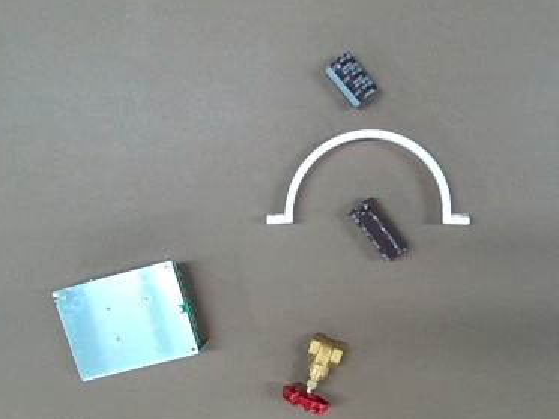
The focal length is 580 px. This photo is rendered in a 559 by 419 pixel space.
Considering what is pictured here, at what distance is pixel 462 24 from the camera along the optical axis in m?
0.565

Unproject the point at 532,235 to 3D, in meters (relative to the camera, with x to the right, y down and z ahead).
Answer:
(0.255, 0.026, 0.575)

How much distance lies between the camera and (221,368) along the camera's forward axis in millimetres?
619

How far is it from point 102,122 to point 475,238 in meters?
0.397

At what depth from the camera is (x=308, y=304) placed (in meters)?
0.604

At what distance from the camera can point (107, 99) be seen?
0.606 m

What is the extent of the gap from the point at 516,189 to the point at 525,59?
0.126m

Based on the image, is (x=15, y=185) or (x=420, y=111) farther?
(x=15, y=185)

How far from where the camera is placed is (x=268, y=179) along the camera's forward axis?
1.958 ft

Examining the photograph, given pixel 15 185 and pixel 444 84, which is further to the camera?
pixel 15 185

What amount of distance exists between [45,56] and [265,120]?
0.234 meters

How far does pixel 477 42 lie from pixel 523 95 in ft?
0.225

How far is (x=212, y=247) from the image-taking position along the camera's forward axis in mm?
608

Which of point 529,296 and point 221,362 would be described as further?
point 221,362

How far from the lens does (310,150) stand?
59.0 cm

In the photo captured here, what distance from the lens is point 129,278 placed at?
1.909ft

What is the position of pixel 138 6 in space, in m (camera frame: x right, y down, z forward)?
(-0.139, -0.201, 0.594)

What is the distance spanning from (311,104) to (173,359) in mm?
306

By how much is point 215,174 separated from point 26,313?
0.259 meters

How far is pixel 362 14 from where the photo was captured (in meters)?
0.574

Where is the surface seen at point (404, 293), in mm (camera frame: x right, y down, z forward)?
(129, 87, 592)
